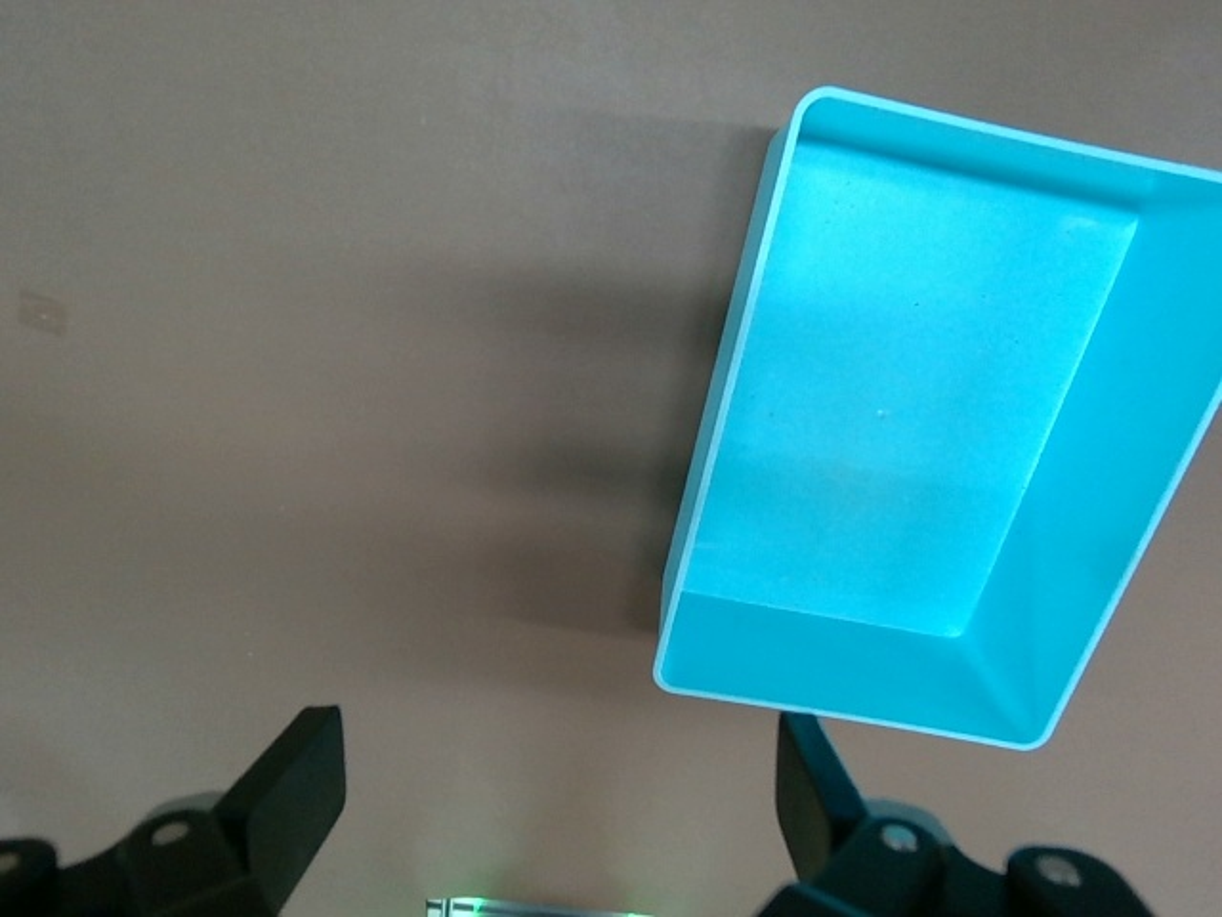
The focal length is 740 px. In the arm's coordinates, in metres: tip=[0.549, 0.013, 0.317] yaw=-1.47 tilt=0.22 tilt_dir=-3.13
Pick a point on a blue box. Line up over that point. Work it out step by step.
Blue box: at (961, 405)
Going straight down, the gripper lands at: (602, 391)
Gap right in the picture ≈ 0.227 m
Gap up in the picture ≈ -0.012 m
Picture right, in the arm's axes = (cos(yaw), sin(yaw)) = (cos(-1.47), sin(-1.47)) = (0.101, -0.995)
Picture up, in the arm's axes = (-sin(yaw), cos(yaw)) = (0.995, 0.101)
Move = gap right × picture right + gap up × picture up = 0.227 × (0.101, -0.995) + (-0.012) × (0.995, 0.101) = (0.011, -0.227) m
Target = tip + move = (0.549, 0.013) + (0.011, -0.227) = (0.560, -0.214) m
Distance to move = √(0.011² + (-0.227)²) = 0.227 m
Lined up before moving (within 0.02 m)? 0.227 ≥ 0.02, so no
